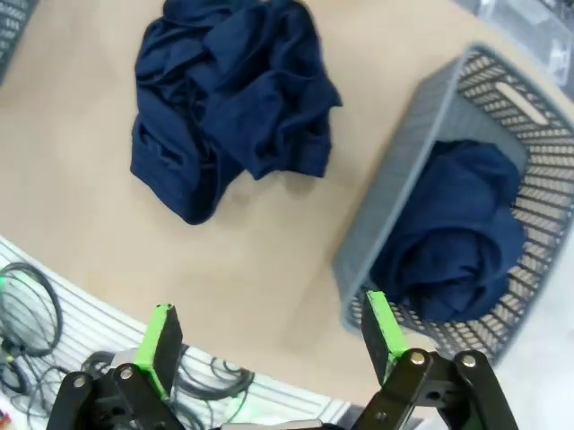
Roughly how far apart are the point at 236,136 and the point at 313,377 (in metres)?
0.34

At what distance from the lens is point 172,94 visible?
12.70 inches

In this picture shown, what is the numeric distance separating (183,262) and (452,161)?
33.3 centimetres

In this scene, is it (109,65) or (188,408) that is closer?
(109,65)

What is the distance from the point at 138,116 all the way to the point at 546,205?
0.51 meters

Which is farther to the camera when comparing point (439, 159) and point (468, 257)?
point (439, 159)

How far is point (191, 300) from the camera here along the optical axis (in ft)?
1.34

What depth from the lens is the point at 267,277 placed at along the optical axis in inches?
15.93

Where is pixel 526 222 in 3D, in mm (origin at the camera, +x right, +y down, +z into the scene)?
(311, -1, 344)

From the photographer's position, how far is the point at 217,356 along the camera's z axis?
0.43 meters

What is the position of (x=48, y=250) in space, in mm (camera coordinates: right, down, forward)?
(-352, 40, 393)

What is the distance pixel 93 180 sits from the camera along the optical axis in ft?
1.23

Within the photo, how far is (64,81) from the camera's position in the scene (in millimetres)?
345

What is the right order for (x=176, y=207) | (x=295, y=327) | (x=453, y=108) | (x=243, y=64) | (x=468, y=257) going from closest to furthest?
(x=468, y=257) → (x=243, y=64) → (x=176, y=207) → (x=453, y=108) → (x=295, y=327)

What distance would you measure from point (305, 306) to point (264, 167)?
19.1cm

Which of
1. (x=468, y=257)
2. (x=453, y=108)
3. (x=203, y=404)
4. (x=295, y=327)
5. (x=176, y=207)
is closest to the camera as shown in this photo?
(x=468, y=257)

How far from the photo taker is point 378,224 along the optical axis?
29.1cm

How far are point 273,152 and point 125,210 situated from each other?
21.0cm

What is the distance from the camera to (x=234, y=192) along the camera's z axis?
1.254ft

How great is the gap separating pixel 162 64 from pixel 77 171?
0.619 feet

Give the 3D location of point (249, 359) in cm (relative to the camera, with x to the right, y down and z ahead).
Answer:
(-5.2, 19.2, 43.1)

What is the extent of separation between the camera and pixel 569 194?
28.4 cm

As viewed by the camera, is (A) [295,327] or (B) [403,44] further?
(A) [295,327]
